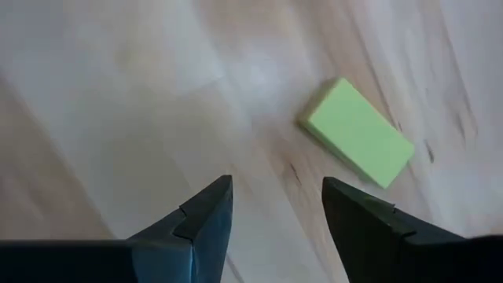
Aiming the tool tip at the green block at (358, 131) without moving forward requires 5 centimetres right and 1 centimetre up.
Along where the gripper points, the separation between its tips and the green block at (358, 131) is 3 centimetres.
